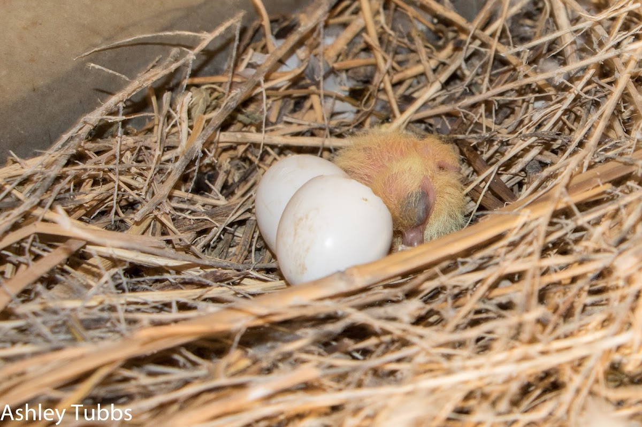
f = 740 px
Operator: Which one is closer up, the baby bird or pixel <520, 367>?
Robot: pixel <520, 367>
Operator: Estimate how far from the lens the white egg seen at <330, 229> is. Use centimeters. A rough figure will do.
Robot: 19 cm
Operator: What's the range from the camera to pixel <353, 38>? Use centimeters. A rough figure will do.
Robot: 27 cm
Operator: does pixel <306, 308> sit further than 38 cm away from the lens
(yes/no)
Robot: no
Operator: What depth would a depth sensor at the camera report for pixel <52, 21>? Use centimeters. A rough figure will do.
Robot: 21 cm
